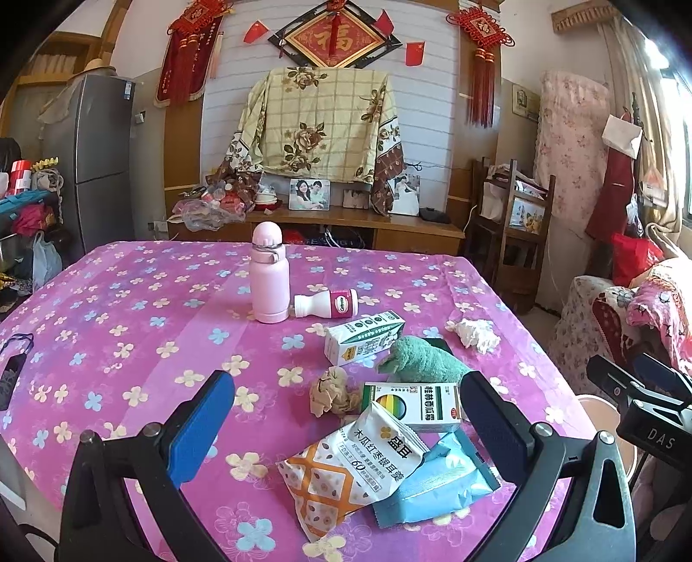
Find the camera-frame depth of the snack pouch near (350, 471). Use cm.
19.0 cm
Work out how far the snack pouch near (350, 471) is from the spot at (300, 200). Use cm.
154.4 cm
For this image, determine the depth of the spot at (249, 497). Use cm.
18.4 cm
